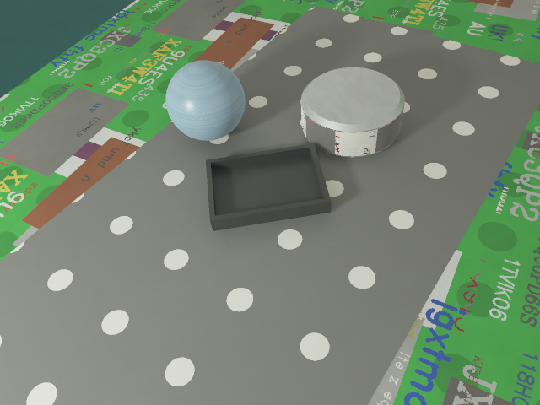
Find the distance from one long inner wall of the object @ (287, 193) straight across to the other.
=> around 5.7cm
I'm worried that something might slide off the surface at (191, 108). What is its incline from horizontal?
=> around 63 deg
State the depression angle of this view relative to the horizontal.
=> around 49 deg
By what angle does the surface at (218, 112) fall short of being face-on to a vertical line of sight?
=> around 75 deg
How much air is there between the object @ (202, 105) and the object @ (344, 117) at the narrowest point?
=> around 4.7cm
